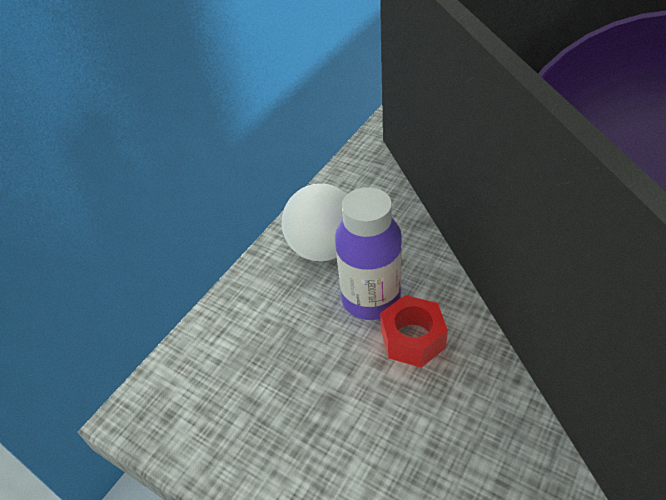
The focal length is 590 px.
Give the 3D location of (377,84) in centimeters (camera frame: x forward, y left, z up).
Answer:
(134.6, -10.1, 37.6)

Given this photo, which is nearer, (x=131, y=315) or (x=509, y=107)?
(x=509, y=107)

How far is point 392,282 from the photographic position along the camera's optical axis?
1.270 feet

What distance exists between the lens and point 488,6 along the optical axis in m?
0.467

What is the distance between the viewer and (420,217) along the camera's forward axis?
0.472 m

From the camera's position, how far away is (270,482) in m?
0.336

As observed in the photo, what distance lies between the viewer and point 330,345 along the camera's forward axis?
1.299 ft

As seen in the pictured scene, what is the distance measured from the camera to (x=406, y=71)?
1.429 ft

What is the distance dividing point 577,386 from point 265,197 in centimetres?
84.6

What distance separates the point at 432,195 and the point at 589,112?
0.126 m

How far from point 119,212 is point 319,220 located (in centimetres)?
48.4

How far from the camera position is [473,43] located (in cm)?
32.4

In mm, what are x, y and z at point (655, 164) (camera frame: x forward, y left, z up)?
(414, -225, 60)

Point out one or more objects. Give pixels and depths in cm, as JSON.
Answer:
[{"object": "ball", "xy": [313, 221], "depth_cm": 40.8}, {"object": "nut", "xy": [418, 317], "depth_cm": 39.5}, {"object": "bottle", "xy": [368, 253], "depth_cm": 36.1}]

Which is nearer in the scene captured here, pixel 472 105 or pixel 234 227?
pixel 472 105

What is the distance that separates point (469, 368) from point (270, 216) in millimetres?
807

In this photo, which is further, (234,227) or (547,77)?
(234,227)

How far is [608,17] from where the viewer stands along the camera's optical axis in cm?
51.0
